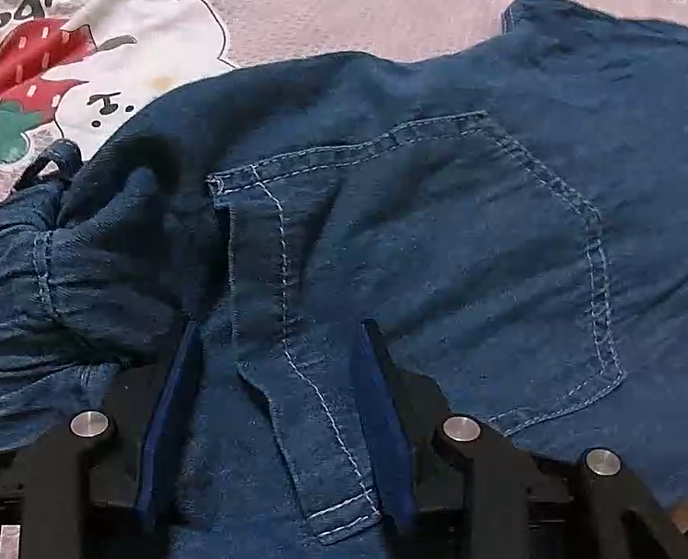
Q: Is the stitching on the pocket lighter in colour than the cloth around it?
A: Yes, it is lighter
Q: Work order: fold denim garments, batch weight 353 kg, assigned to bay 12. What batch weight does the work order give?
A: The work order gives a batch weight of 353 kg.
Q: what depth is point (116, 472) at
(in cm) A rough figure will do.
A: 6
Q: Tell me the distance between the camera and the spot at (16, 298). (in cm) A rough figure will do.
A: 9
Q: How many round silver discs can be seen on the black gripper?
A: There are three round silver discs on the gripper.
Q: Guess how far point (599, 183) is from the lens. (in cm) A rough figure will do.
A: 15
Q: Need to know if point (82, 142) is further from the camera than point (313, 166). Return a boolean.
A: true
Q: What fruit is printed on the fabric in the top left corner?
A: A red strawberry
